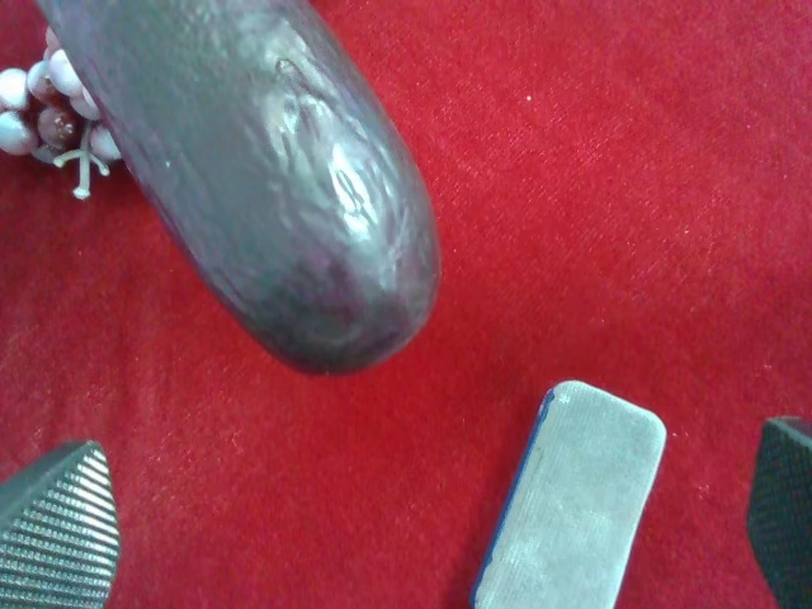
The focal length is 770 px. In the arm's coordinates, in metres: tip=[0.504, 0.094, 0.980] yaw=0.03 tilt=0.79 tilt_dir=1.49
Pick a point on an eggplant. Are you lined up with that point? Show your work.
Eggplant: at (269, 157)
Spot straight below the gripper: (363, 567)
Error right in the image ≈ -0.026 m
Error up in the image ≈ 0.048 m
Image right, in the arm's axes = (cos(yaw), sin(yaw)) = (cos(0.03), sin(0.03)) = (1.000, 0.030)
Image up, in the arm's axes = (-sin(yaw), cos(yaw)) = (-0.030, 1.000)
Move = error right × image right + error up × image up = -0.026 × (1.000, 0.030) + 0.048 × (-0.030, 1.000) = (-0.027, 0.047) m
Goal = tip + move = (0.504, 0.094) + (-0.027, 0.047) = (0.477, 0.141) m
Length of the move = √((-0.027)² + 0.047²) = 0.054 m
Lined up (within 0.02 m)? 0.054 ≥ 0.02, so no
